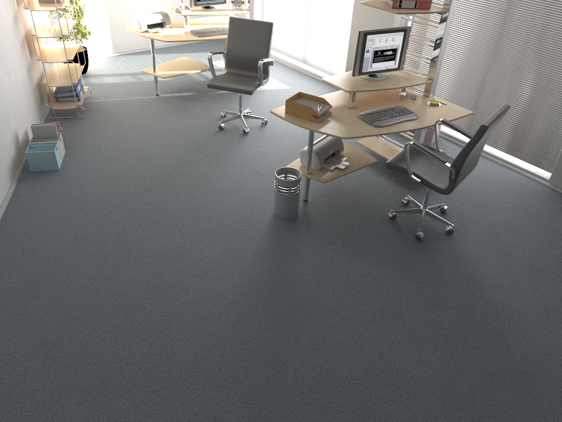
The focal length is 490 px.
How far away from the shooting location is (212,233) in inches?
149

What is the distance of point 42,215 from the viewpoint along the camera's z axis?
12.7ft

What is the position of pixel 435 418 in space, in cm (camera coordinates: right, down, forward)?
(82, 110, 257)

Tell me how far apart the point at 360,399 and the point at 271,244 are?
140cm

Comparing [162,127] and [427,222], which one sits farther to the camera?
[162,127]

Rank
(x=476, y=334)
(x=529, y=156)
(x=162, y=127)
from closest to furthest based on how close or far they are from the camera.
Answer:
(x=476, y=334)
(x=529, y=156)
(x=162, y=127)

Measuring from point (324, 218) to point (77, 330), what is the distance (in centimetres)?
203

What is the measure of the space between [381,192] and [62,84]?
3.48 metres

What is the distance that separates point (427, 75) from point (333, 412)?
3.02 m

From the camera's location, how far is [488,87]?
4873mm

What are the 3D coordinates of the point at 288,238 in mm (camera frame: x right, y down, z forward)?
(58, 211, 3779)

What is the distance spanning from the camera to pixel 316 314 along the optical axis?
10.3 feet

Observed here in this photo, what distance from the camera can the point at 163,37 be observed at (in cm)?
548

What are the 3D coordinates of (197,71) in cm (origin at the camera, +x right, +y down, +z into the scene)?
(-102, -171, 594)

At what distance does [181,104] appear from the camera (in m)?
5.78

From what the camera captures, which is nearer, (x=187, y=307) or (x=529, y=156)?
(x=187, y=307)

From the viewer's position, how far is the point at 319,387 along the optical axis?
106 inches

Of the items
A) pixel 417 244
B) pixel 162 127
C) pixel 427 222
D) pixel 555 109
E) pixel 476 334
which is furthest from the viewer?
pixel 162 127

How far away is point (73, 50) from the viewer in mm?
5250

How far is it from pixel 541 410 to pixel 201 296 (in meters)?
2.09

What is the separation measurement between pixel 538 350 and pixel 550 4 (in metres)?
2.98

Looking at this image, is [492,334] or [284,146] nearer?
[492,334]

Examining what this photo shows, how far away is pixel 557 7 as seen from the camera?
163 inches
